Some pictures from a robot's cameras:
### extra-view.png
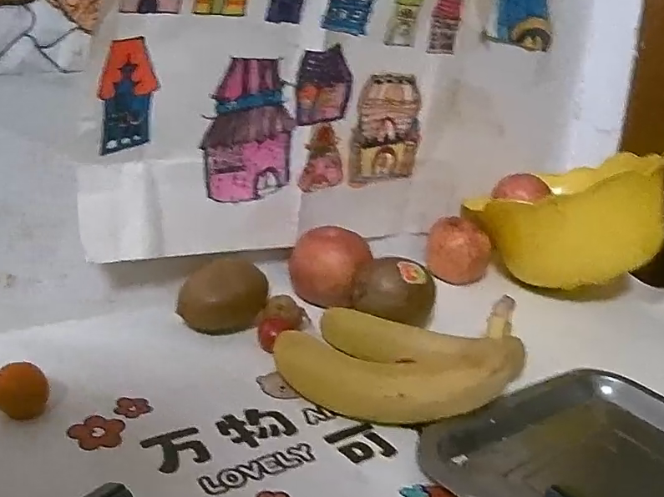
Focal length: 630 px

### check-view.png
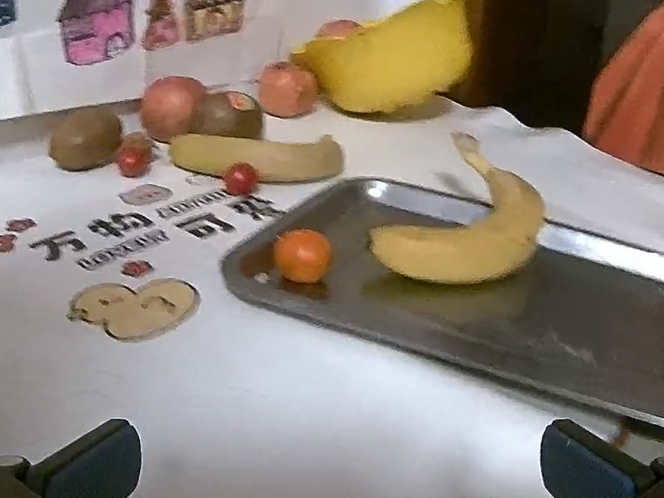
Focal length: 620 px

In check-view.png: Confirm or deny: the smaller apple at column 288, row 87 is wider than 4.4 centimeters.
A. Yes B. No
A
